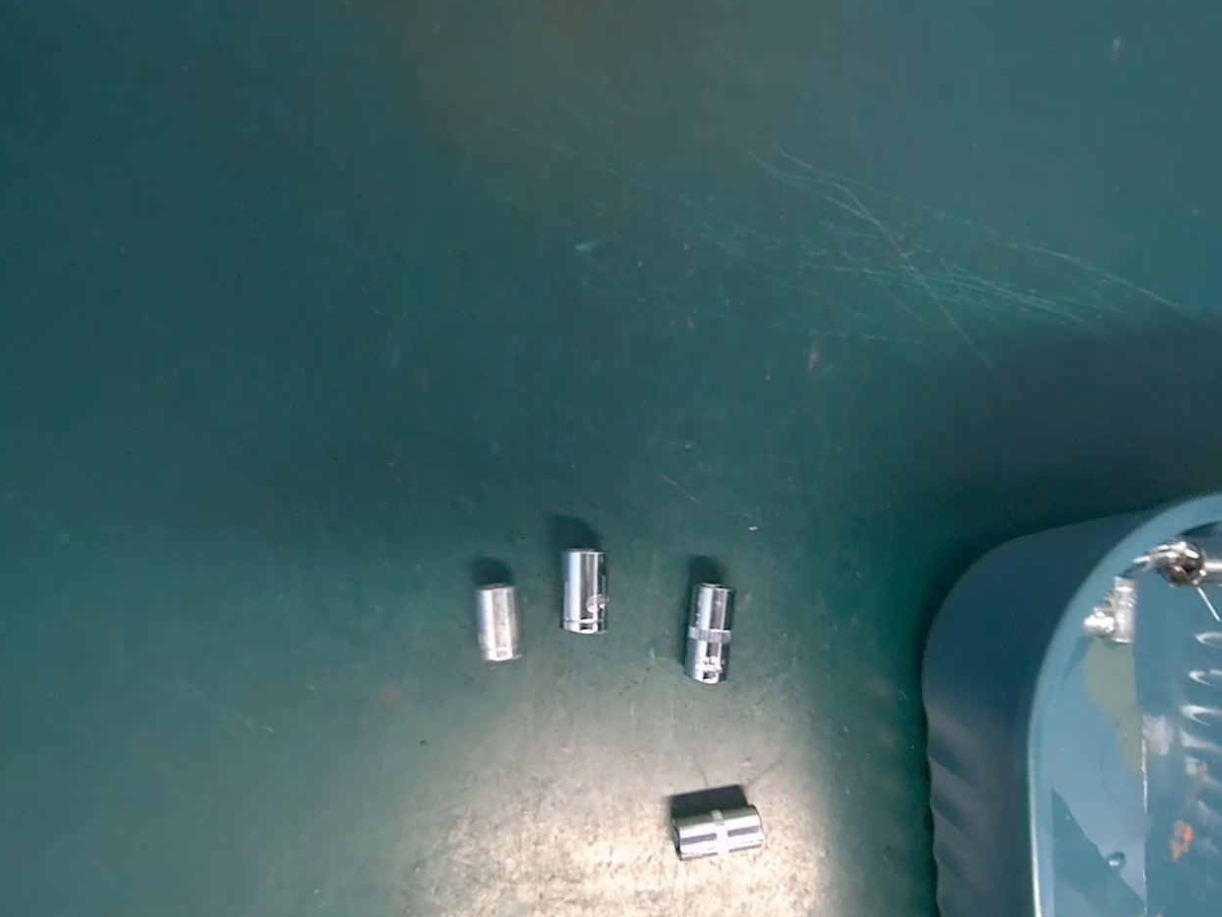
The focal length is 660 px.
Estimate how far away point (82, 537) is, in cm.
16.3
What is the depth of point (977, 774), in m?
0.166
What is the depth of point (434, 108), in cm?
16.8
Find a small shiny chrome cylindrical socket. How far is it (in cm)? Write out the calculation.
Position in the image: (712, 606)
Opposite edges: (706, 683), (713, 583)
Size in the image = √((713 − 706)² + (683 − 583)²) = 100 px
Physical size ≈ 2.7 cm
Depth = focal length × physical size / size in the image = 660 × 2.7 / 100 = 17.8 cm
